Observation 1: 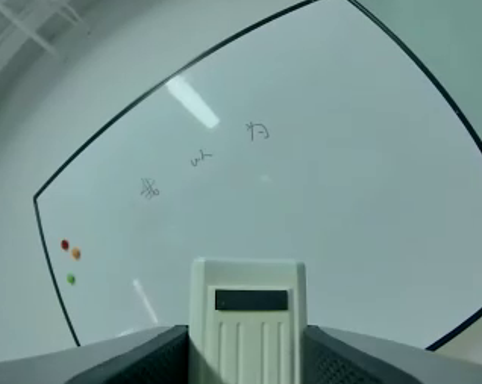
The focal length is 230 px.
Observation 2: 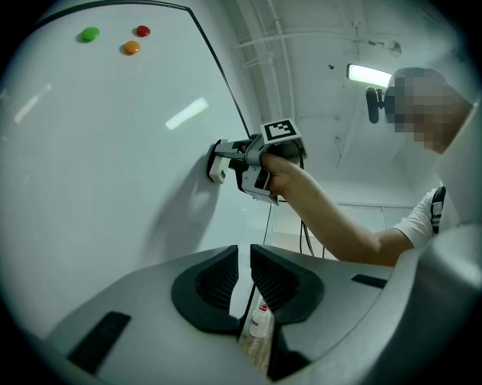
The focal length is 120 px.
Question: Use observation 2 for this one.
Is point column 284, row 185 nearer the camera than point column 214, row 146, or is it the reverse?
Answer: point column 284, row 185

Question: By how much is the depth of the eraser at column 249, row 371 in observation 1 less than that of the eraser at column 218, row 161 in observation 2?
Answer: 7.1 inches

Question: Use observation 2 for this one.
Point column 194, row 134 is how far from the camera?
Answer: 9.1 inches

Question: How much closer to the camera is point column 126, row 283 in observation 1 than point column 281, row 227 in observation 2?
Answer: 62.6 inches

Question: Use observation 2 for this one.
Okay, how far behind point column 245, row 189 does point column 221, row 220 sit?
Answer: 5.2 inches

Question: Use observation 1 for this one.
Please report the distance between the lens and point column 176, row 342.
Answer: 3.5 inches

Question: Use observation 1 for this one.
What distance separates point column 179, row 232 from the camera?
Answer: 19.4 inches

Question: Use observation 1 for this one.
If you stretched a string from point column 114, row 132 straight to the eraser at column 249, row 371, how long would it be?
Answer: 26.6 inches

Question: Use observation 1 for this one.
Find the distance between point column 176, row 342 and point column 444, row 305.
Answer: 20.5 inches

